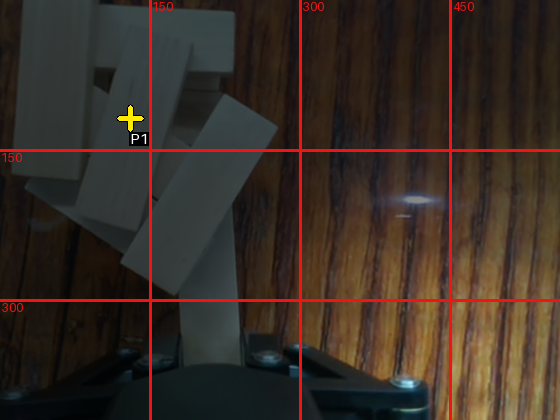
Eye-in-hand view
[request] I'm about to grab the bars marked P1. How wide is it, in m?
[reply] 0.025 meters, roughly.
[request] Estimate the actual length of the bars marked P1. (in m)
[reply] Probably 0.075 meters.
